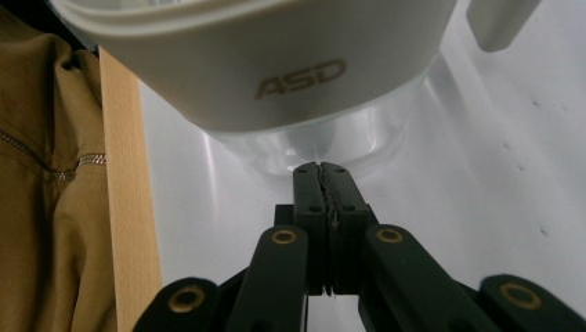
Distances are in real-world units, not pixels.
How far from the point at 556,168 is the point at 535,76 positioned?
0.134ft

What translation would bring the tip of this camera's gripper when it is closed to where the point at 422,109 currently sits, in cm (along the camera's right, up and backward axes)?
(5.0, 3.2, -2.3)

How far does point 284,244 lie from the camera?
6.8 cm

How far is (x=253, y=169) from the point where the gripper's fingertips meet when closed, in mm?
42

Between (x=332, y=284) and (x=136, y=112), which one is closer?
(x=332, y=284)

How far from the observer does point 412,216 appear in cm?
12.6

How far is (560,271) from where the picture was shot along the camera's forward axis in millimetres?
112

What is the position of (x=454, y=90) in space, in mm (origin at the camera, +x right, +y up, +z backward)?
(73, 34, -135)

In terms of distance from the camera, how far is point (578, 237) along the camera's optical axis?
0.114 m

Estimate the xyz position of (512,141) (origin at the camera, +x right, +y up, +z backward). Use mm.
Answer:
(92, 10, -125)

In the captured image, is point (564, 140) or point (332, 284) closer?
point (332, 284)

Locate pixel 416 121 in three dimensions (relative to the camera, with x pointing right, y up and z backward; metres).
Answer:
(0.056, 0.020, -0.135)

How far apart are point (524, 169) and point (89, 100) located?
0.856 feet

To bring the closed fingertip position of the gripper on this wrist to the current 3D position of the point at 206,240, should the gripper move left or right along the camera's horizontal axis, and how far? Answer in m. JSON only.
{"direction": "left", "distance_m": 0.049}

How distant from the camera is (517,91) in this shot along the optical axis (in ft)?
0.425

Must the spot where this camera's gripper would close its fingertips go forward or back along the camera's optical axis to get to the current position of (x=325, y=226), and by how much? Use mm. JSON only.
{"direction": "back", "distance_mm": 33}

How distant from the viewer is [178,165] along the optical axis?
0.151 metres

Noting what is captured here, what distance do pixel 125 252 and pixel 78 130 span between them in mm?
109

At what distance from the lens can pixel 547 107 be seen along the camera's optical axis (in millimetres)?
126

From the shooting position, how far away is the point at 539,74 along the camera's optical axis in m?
0.130

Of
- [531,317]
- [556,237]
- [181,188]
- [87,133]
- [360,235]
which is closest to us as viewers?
[531,317]

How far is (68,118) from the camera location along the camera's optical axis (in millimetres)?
210

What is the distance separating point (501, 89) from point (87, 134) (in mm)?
239

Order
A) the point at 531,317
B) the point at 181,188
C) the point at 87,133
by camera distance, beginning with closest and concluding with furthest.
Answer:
1. the point at 531,317
2. the point at 181,188
3. the point at 87,133

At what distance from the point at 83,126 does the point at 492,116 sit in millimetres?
240

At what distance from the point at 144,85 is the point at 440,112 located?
15.4 centimetres

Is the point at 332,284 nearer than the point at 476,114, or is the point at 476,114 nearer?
the point at 332,284
